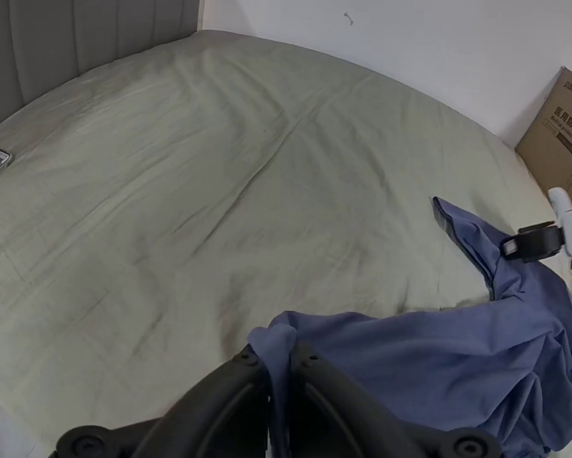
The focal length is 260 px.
Query: Need the farther of pixel <189, 425> and pixel <431, 283> from the camera.
Result: It's pixel <431, 283>.
Query: Depth of pixel <342, 74> from the viewer?
Result: The camera is 0.684m from pixel <342, 74>.
Query: Tell me the distance between the camera and pixel <403, 209>.
Result: 0.327m, roughly.
Query: Less than 0.6m between the lens and pixel <333, 36>? (yes/no)
Result: No.
Query: How far from the camera would you say pixel <392, 184> is?
Result: I'd estimate 0.358m.
